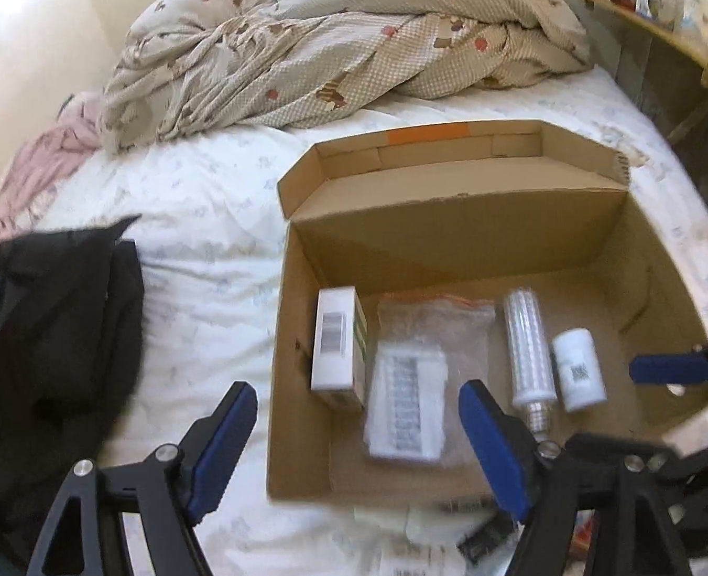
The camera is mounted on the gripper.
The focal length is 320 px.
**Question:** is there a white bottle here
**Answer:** Yes.

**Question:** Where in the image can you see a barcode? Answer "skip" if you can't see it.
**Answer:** (x=336, y=343)

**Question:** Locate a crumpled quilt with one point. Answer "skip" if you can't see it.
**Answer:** (x=346, y=34)

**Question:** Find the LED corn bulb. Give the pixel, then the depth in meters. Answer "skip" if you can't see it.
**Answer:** (x=527, y=349), 0.21 m

